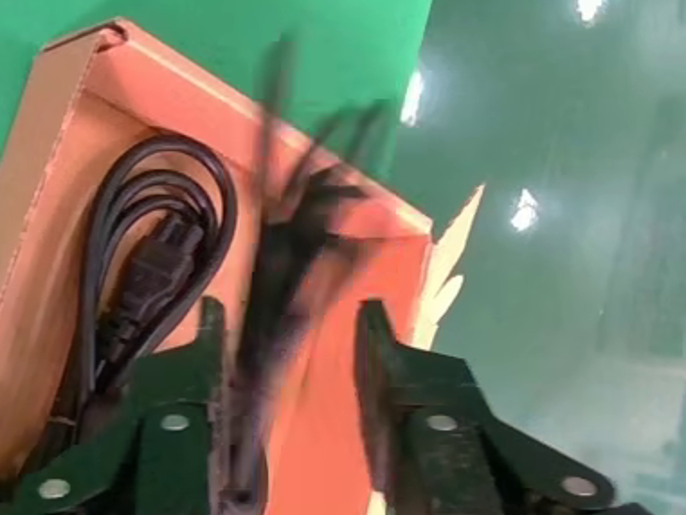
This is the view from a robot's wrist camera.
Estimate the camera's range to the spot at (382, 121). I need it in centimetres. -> About 38.3 cm
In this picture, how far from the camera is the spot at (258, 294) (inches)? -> About 12.4 in
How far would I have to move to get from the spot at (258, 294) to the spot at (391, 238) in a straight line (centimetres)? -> About 7.1 cm
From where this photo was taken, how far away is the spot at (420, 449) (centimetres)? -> About 10.1 cm
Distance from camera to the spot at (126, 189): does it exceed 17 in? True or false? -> False
